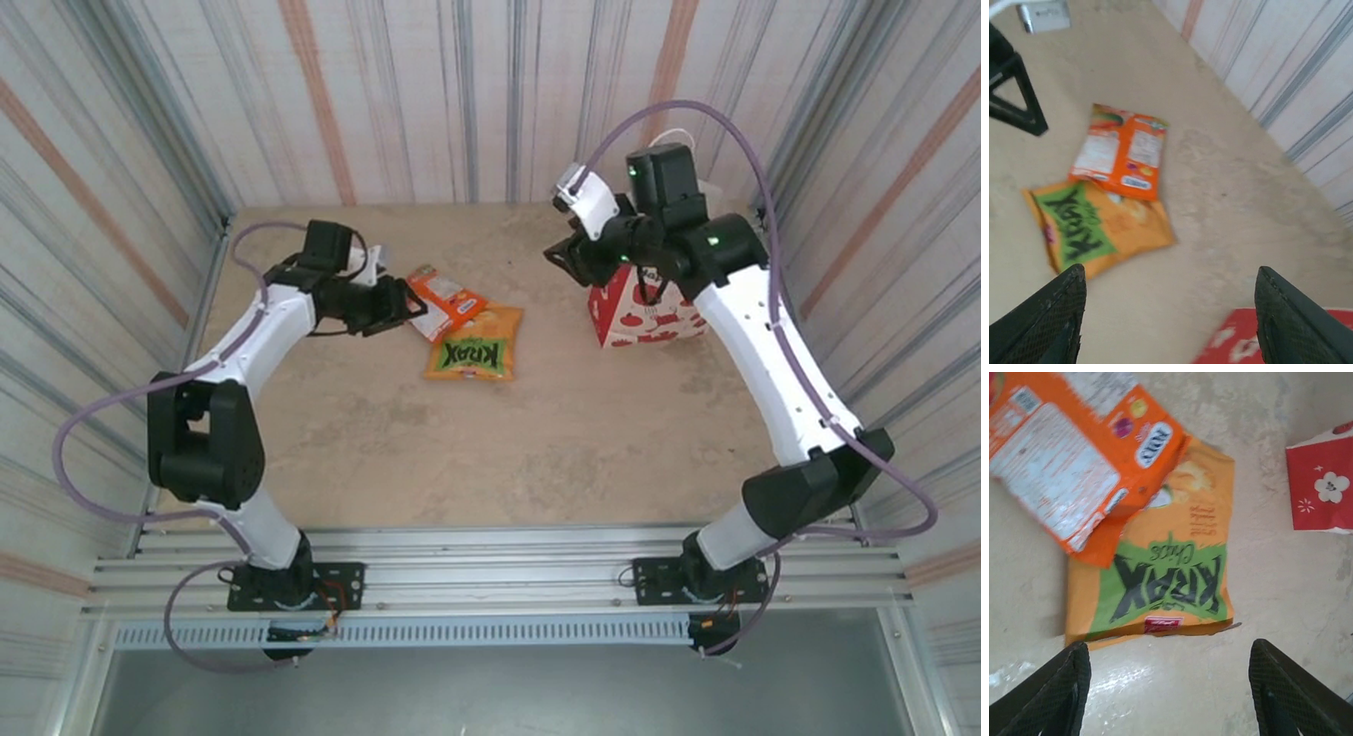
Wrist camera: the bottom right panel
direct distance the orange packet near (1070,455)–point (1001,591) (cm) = 9.9
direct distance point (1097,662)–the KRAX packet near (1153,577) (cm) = 8.5
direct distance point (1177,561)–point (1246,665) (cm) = 19.9
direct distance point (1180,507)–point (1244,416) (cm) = 17.0
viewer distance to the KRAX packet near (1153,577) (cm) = 22.3
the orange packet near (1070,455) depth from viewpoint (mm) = 177
